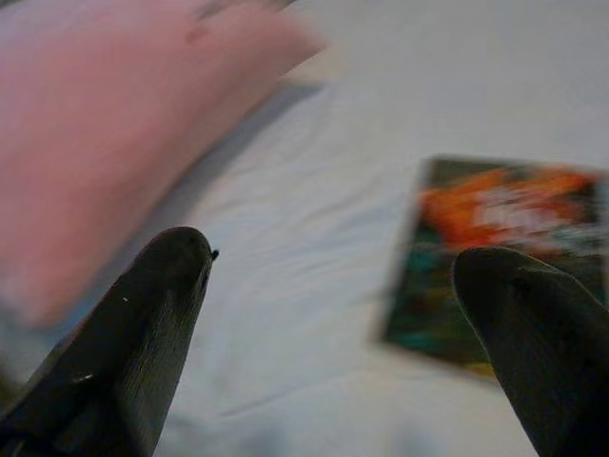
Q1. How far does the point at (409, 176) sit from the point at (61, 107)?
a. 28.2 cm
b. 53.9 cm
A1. a. 28.2 cm

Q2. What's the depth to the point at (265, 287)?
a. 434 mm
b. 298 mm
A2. b. 298 mm

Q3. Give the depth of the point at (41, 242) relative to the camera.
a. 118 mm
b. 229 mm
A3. b. 229 mm

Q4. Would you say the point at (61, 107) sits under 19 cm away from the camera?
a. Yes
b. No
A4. b. No

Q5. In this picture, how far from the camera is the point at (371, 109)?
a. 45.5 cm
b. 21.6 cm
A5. a. 45.5 cm

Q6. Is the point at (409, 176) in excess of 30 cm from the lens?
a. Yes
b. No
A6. a. Yes

